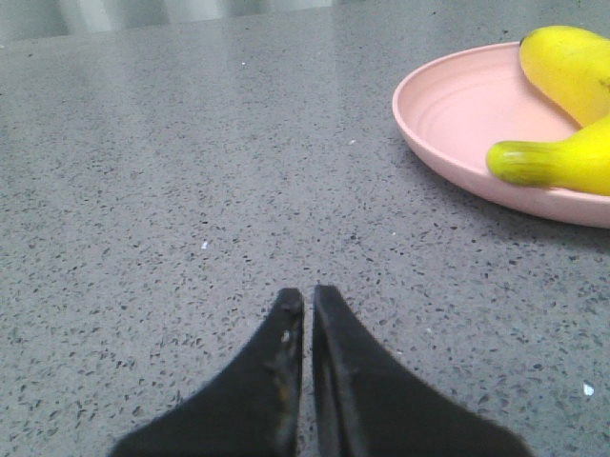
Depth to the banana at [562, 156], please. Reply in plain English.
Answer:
The distance between the lens and the banana at [562, 156] is 17.6 cm.
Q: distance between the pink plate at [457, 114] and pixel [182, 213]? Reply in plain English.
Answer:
Between the pink plate at [457, 114] and pixel [182, 213], the distance is 18.0 cm.
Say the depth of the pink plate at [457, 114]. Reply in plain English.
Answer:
The pink plate at [457, 114] sits 29.9 cm from the camera.
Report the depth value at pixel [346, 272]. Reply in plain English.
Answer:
From where the picture was taken, pixel [346, 272] is about 19.6 cm away.
